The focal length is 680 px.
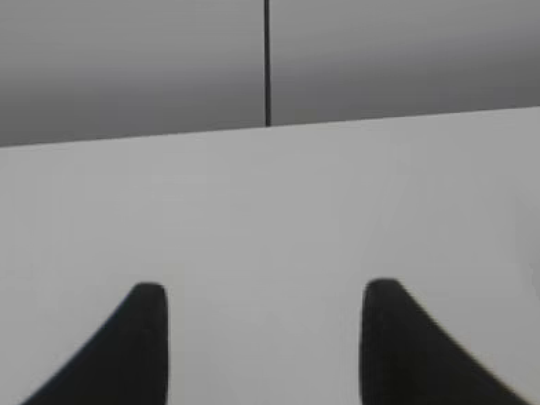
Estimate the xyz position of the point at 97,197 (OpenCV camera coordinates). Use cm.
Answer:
(-16.3, -0.5, 63.8)

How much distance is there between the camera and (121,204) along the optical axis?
0.631 metres

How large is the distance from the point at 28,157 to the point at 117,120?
11.7cm

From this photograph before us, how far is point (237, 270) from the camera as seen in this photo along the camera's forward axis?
1.850 ft

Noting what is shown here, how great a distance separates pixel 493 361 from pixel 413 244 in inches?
4.86

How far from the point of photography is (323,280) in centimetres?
55.6

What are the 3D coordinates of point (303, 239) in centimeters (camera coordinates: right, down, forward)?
(2.9, 3.1, 59.5)

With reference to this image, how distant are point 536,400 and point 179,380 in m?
0.239

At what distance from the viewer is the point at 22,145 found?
0.769m

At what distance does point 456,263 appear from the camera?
0.573m

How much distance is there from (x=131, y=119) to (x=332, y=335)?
0.380m

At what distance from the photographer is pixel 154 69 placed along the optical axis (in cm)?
73.7

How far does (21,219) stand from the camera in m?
0.612

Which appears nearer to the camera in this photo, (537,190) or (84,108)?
(537,190)

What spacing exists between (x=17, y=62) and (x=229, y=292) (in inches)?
14.31

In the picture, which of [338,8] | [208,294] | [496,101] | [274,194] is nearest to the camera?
[208,294]

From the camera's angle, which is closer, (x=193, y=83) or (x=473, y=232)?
(x=473, y=232)

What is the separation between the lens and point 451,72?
2.595 feet

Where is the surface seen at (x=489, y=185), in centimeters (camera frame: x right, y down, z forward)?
(20.9, -1.7, 65.7)

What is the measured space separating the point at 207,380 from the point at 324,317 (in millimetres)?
101

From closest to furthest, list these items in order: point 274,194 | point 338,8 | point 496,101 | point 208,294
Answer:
1. point 208,294
2. point 274,194
3. point 338,8
4. point 496,101

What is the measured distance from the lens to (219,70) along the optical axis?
0.749 m

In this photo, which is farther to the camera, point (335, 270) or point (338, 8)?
point (338, 8)
